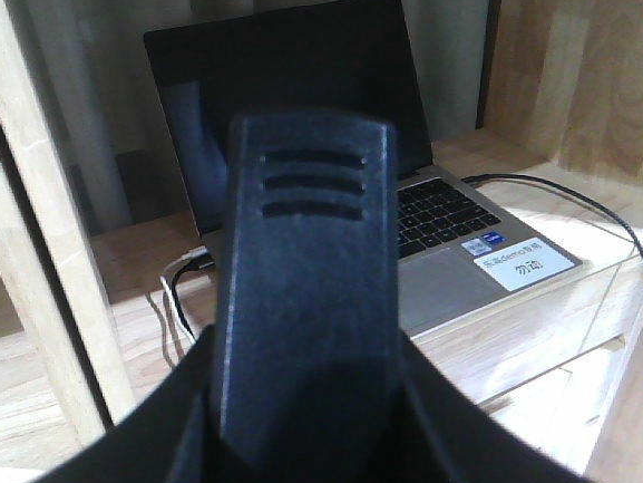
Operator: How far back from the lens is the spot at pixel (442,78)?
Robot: 84.3 cm
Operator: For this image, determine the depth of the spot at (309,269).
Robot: 9.4 cm
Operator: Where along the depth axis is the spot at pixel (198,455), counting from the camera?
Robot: 8.9 cm
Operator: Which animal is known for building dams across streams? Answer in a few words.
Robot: The beaver
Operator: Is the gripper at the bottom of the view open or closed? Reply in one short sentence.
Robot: The gripper looks closed.
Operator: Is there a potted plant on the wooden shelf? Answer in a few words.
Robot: No, there isn't.
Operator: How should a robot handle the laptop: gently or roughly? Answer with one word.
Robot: Gently
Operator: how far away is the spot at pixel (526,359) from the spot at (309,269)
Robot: 56.3 cm
